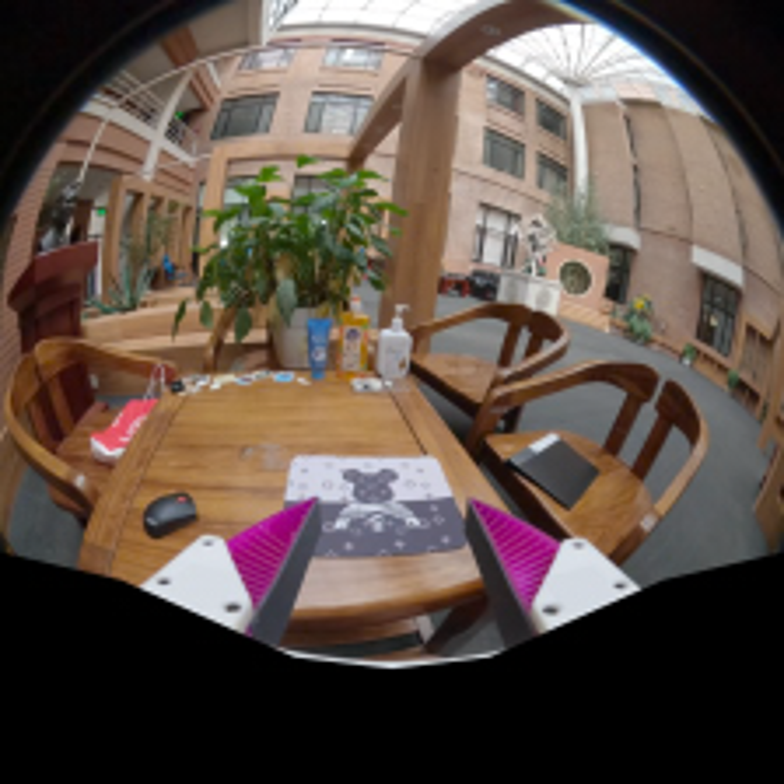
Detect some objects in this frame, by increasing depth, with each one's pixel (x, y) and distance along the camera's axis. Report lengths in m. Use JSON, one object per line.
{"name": "black computer mouse", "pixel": [169, 512], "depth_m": 0.304}
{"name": "wooden chair", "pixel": [617, 512], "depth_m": 0.622}
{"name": "blue tube", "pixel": [320, 330], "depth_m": 0.758}
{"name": "yellow bottle", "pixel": [355, 327], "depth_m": 0.762}
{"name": "black notebook", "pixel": [554, 467], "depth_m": 0.784}
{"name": "white pump bottle", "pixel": [393, 344], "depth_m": 0.809}
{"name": "green potted plant", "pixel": [302, 257], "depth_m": 1.116}
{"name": "wooden chair", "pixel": [467, 383], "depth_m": 1.315}
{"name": "green potted plant", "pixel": [638, 316], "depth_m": 5.468}

